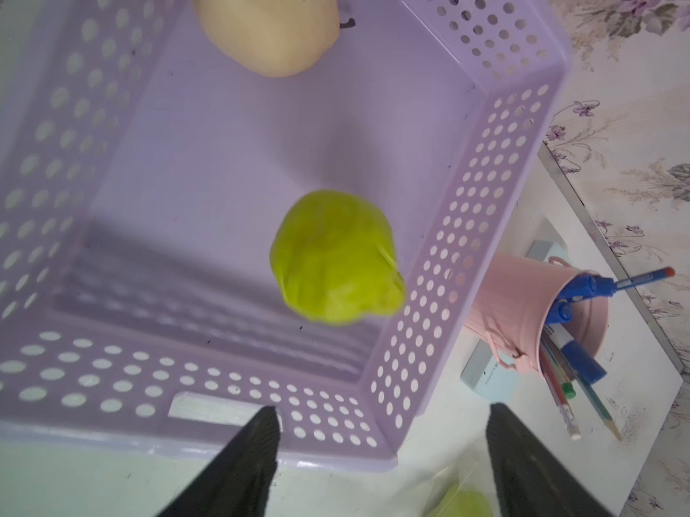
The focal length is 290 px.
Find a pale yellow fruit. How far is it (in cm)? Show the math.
Pixel: (267, 30)
Edges: (208, 38), (337, 38)
Apparent size = 337 − 208 = 129 px
Physical size ≈ 7.5 cm
Depth = focal length × physical size / apparent size = 290 × 7.5 / 129 = 16.9 cm
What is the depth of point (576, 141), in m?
0.346
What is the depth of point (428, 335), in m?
0.241
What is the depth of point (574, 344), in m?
0.245
